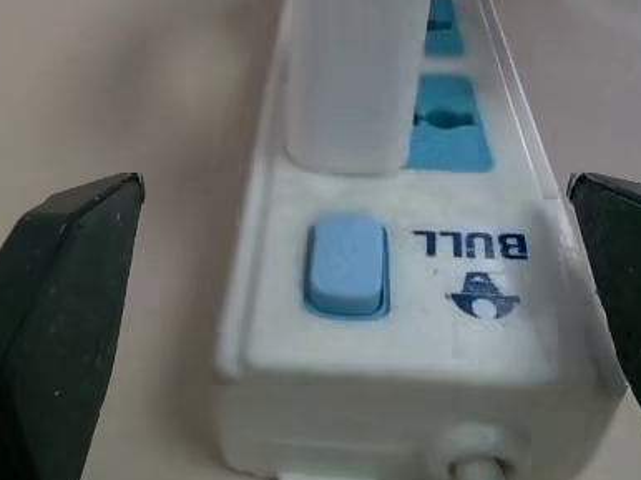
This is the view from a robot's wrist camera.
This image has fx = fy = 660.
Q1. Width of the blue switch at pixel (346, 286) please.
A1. 0.5 inches

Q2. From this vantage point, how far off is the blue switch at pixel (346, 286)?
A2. 4.0 inches

